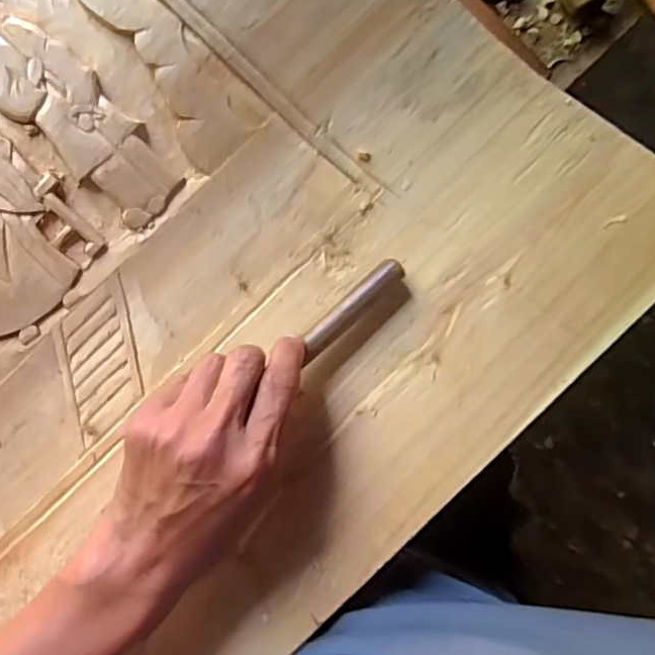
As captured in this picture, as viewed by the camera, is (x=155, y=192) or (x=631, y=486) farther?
(x=631, y=486)

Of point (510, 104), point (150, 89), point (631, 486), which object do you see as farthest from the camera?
point (631, 486)

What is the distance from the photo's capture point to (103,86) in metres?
0.356

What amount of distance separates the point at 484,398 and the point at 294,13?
27.8cm

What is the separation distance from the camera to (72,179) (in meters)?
0.364

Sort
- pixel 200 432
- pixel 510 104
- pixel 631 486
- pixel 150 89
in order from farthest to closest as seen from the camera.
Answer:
pixel 631 486
pixel 510 104
pixel 150 89
pixel 200 432

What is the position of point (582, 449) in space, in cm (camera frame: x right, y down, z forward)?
(39.2, 18.7, 96.5)

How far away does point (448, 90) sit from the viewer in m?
0.400

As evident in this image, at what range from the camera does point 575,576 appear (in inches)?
38.04

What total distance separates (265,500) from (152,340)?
5.17 inches

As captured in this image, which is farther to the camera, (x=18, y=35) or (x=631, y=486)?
(x=631, y=486)

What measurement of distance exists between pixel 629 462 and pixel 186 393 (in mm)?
865

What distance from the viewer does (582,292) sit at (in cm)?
38.8

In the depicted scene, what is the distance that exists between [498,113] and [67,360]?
0.340 m

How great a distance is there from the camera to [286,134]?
0.387 meters

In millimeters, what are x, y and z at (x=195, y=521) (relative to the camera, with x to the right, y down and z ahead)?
(-71, 102, 313)

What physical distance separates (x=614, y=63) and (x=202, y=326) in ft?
2.681

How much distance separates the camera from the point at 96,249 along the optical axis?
373mm

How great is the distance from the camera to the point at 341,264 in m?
0.400

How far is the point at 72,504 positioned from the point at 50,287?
151mm

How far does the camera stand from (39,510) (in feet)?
1.293

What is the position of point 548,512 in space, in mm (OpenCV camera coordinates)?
(340, 287, 972)
